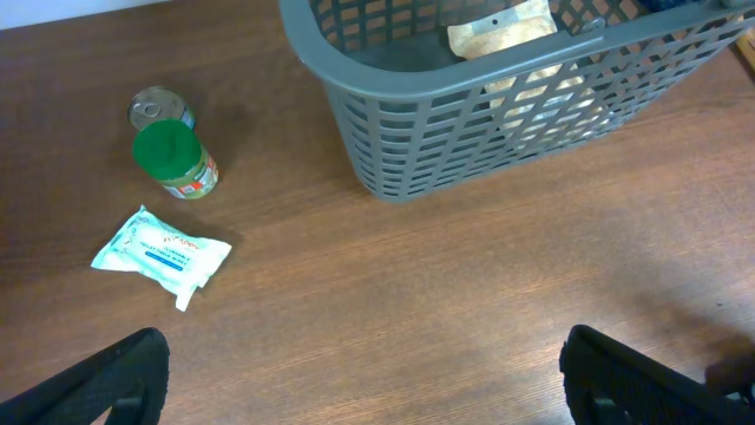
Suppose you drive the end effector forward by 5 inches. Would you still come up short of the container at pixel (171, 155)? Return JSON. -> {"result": true}
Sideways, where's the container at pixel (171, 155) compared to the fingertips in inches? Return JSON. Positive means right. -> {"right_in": -8.9}
